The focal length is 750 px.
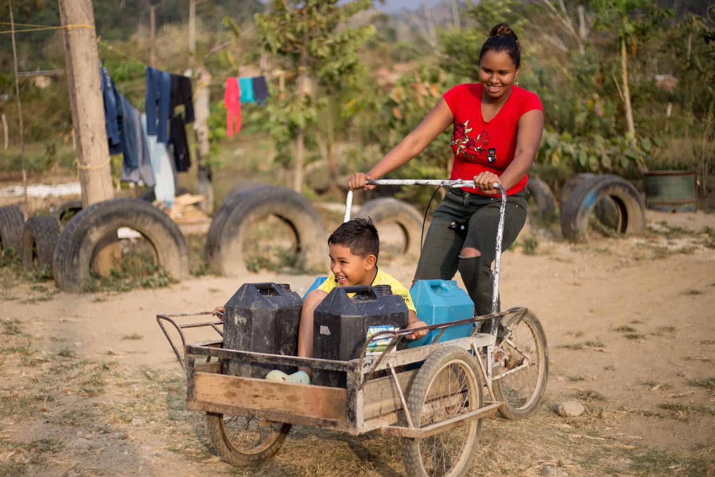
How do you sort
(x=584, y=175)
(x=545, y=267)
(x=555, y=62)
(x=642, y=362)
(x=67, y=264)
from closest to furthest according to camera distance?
1. (x=642, y=362)
2. (x=67, y=264)
3. (x=545, y=267)
4. (x=584, y=175)
5. (x=555, y=62)

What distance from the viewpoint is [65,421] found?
4.45 m

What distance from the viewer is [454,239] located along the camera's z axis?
4563mm

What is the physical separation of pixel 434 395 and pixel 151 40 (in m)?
15.6

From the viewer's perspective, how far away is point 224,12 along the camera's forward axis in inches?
1413

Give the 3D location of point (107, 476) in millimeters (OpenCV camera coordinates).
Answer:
(-1223, 1165, 3691)

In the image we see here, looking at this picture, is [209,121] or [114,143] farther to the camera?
[209,121]

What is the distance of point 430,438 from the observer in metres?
3.92

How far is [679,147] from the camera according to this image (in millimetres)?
16030

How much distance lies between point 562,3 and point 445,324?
3376cm

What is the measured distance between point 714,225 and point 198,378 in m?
10.9

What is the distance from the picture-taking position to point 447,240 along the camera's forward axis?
4551mm

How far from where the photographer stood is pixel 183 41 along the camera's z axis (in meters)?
20.1

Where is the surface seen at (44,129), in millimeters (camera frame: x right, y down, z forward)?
(-6815, -2378, 16465)

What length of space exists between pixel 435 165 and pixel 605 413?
11.6m

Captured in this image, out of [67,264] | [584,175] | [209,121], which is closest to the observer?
[67,264]

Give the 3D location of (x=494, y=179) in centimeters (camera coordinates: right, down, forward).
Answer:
(70, -30, 382)

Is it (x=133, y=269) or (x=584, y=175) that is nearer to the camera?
(x=133, y=269)

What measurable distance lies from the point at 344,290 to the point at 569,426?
203cm

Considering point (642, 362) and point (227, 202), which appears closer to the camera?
point (642, 362)

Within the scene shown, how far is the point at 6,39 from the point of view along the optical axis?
11.2m

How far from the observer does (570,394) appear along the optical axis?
17.2 ft

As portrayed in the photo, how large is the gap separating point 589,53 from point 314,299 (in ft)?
49.1
